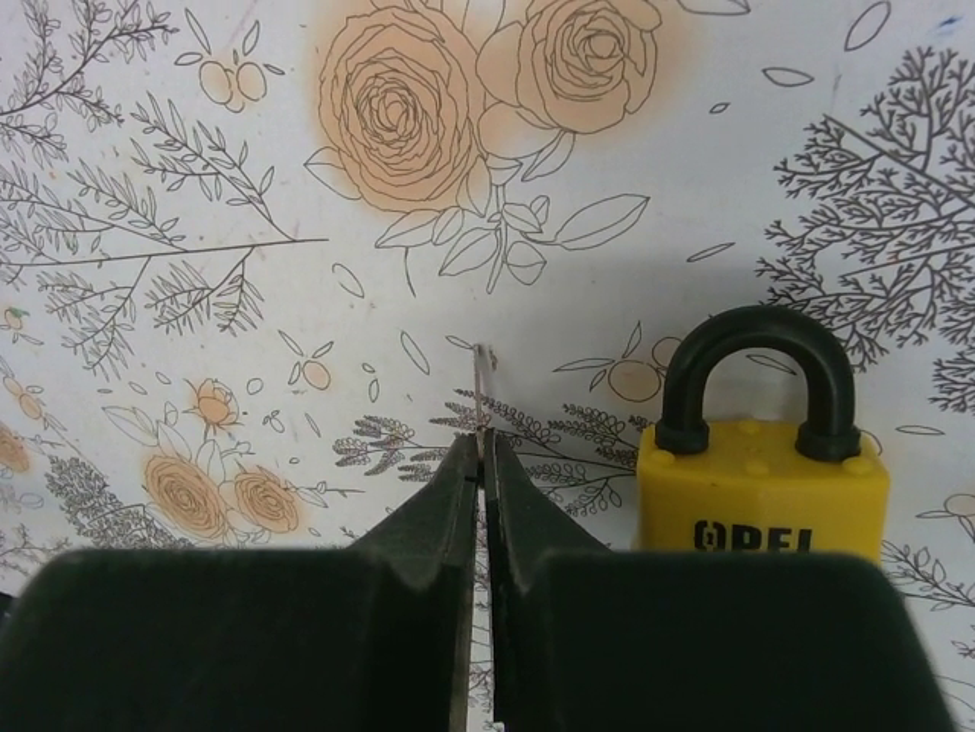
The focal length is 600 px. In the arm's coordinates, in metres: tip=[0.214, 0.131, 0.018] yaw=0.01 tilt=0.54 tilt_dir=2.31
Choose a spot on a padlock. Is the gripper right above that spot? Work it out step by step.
Padlock: at (747, 484)
Going straight down, the gripper lands at: (488, 441)
Offset right in the image: about 0.059 m
Offset up in the image: about 0.018 m (measured parallel to the ground, though from here the point appears below the landing spot)
Image right, in the arm's axes = (cos(yaw), sin(yaw)) = (cos(0.01), sin(0.01)) = (1.000, 0.010)
Image up, in the arm's axes = (-sin(yaw), cos(yaw)) = (-0.010, 1.000)
Move = offset right * image right + offset up * image up = 0.059 * (1.000, 0.010) + 0.018 * (-0.010, 1.000) = (0.059, 0.019) m
Target = tip + move = (0.214, 0.131) + (0.059, 0.019) = (0.273, 0.150) m
Length of the move = sqrt(0.059^2 + 0.019^2) = 0.062 m
Lined up (within 0.02 m)? 0.062 >= 0.02, so no
